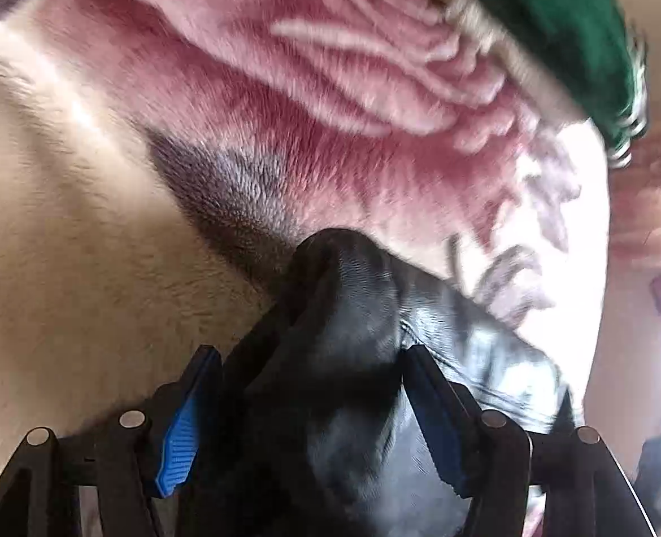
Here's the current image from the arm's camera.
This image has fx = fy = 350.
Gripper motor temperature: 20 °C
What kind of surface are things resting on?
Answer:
A soft, fuzzy blanket with a flower pattern.
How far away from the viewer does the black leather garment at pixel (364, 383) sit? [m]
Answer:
Its depth is about 0.108 m.
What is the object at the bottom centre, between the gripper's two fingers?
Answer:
It is a piece of shiny black material that looks like leather, with a stitched seam.
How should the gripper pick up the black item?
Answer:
Pinch a raised fold gently.
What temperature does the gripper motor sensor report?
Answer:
The gripper motor is at 20 °C.
